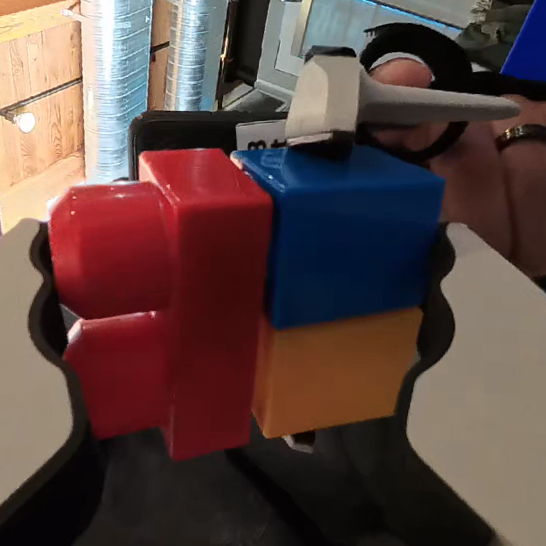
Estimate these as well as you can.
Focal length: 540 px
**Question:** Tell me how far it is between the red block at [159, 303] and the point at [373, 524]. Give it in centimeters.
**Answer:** 38.9 cm

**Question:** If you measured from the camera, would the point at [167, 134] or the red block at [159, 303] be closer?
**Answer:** The red block at [159, 303]

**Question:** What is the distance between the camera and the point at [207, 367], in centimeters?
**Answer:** 11.3 cm

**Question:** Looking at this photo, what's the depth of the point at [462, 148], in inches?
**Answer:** 7.2 in

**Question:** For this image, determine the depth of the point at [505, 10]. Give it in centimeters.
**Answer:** 242.3 cm

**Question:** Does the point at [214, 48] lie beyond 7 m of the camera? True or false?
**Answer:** False

